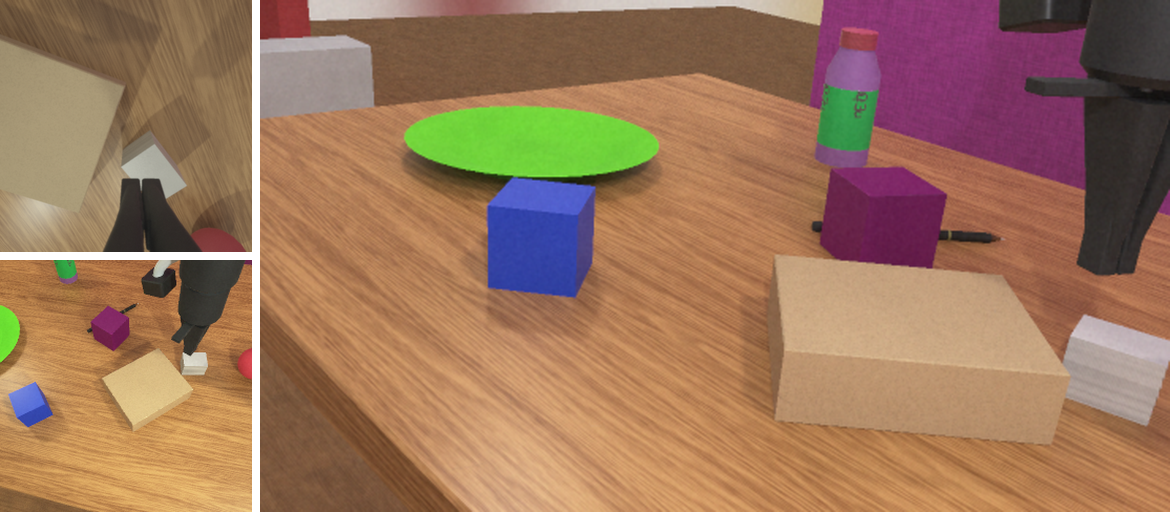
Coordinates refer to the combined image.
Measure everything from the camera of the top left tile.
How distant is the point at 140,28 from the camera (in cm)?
14.2

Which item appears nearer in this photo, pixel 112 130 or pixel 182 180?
pixel 182 180

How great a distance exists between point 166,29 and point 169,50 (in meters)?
0.015

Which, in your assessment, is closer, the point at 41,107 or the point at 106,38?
the point at 41,107

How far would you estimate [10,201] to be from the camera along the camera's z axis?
0.187 meters

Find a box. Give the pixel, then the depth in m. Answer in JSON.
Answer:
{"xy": [31, 118], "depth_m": 0.126}

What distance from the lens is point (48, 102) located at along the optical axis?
123 mm

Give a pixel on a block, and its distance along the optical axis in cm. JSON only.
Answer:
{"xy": [152, 163], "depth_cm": 13.9}

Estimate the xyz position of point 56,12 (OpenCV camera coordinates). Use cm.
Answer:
(-5.0, -8.2, 14.0)

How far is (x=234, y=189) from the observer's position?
18.0 centimetres

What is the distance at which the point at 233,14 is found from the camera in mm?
139

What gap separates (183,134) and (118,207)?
3.67 inches

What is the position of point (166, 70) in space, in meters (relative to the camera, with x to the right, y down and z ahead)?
(0.031, -0.043, 0.151)

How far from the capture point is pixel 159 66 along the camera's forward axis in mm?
150

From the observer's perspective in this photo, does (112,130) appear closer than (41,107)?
No

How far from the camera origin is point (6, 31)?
0.474 ft

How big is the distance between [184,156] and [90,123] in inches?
3.63

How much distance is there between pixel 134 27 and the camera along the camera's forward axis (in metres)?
0.142

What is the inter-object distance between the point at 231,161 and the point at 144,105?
9.3cm
